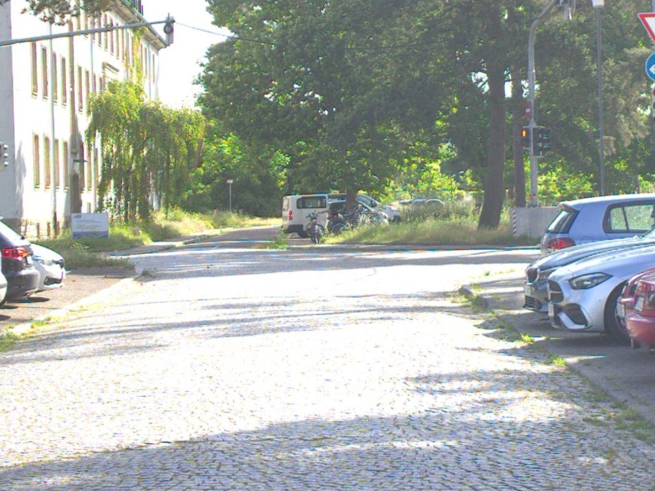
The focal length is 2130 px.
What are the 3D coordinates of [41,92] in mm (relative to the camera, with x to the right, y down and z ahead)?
(-10329, -5484, 76828)

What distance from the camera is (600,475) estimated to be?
11.8m

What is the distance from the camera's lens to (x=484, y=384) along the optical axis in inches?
686

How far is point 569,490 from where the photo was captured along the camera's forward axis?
1122 cm

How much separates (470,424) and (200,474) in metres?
3.34

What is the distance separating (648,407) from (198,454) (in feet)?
14.1

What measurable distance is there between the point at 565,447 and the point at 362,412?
2.23 m

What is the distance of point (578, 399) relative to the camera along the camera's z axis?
1653 centimetres

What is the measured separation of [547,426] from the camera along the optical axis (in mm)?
14334

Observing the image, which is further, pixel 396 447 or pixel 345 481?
pixel 396 447

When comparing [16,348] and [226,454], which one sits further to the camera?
[16,348]

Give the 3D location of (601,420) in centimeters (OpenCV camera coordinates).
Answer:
(195, 124, 1512)

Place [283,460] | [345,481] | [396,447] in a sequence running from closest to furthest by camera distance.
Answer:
[345,481] → [283,460] → [396,447]

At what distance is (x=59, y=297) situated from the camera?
3488 centimetres

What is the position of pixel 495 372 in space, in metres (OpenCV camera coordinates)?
(1.46, 1.10, 18.54)

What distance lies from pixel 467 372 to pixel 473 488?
24.1ft

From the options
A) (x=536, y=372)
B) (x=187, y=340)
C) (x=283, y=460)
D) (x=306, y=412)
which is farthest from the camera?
(x=187, y=340)

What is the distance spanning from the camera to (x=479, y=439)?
44.4ft

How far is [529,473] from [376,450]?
1.32 m

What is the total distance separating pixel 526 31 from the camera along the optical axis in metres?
67.4

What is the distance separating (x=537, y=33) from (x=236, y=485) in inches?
2233

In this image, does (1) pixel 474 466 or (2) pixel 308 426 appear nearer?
(1) pixel 474 466

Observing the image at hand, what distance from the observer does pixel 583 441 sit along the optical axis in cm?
1374
